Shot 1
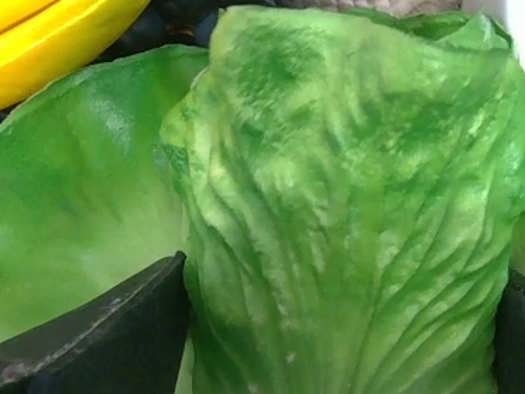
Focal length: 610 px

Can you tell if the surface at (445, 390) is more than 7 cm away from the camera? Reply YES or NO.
YES
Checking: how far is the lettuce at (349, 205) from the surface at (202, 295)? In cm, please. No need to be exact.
4 cm
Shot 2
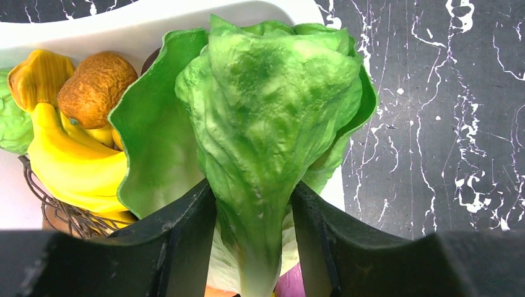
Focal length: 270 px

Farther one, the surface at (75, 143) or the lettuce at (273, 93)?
the surface at (75, 143)
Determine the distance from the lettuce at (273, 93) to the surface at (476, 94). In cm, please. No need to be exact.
29 cm
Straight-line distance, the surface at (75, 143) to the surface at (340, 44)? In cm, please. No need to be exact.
20 cm
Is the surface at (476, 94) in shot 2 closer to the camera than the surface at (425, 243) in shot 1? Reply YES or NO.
NO
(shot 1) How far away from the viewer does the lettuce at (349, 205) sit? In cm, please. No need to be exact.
10 cm
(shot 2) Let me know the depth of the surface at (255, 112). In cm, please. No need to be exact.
10 cm
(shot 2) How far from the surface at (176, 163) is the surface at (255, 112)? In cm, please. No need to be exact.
7 cm
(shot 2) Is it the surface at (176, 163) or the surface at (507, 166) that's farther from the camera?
the surface at (507, 166)
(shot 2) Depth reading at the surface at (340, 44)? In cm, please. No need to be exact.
11 cm
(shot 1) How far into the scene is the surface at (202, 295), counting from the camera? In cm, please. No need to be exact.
12 cm
